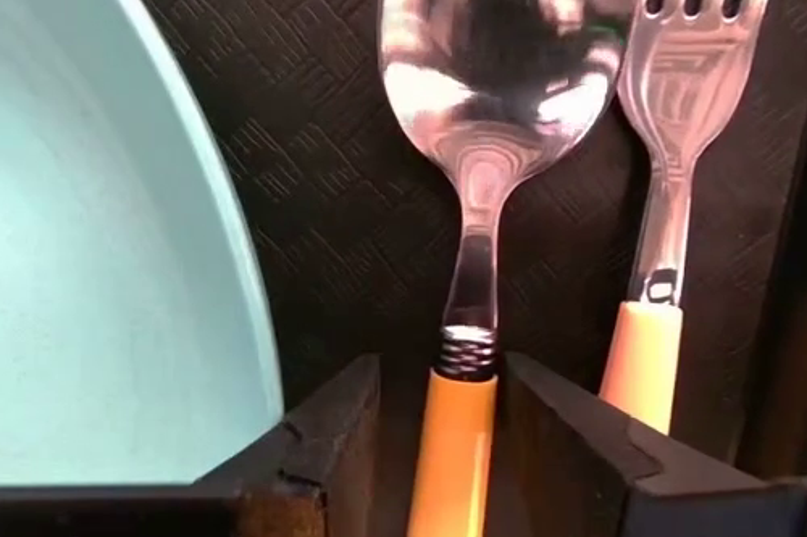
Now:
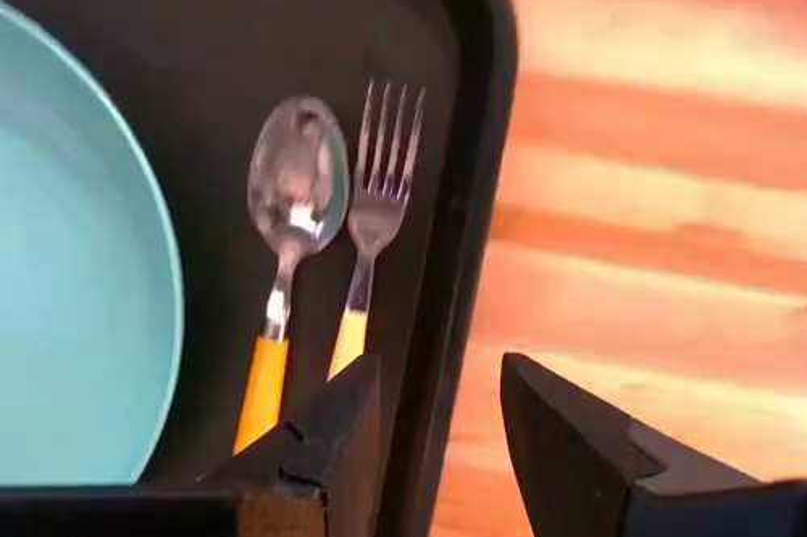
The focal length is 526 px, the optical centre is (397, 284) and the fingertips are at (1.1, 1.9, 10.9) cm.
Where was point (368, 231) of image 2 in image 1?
[670, 112]
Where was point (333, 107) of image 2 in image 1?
out of view
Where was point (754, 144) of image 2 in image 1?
out of view
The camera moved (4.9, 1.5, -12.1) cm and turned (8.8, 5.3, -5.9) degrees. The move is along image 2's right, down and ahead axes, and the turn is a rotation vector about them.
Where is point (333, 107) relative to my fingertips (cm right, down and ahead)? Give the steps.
Same point in image 1: out of view, so can't triangulate
Estimated depth ≈ 22.2 cm
Right of the camera = (x − centre x) × depth ÷ focal length = (333 − 397) × 22.2 ÷ 526 = -2.7 cm
Down from the camera = (y − centre y) × depth ÷ focal length = (107 − 284) × 22.2 ÷ 526 = -7.5 cm
Offset = (right, down, depth) − fingertips = (-2.7, -7.5, 22.2) − (1.1, 1.9, 10.9) = (-3.8, -9.4, 11.3) cm
Between the fingers? no
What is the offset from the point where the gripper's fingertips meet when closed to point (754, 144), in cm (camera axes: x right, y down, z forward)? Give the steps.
Same point in image 1: out of view, so can't triangulate
Estimated depth ≈ 22.0 cm
Right of the camera ≈ 15.1 cm
Down from the camera ≈ -5.9 cm
Offset = (right, down, depth) − fingertips = (15.1, -5.9, 22.0) − (1.1, 1.9, 10.9) = (14.0, -7.8, 11.1) cm
Between the fingers? no
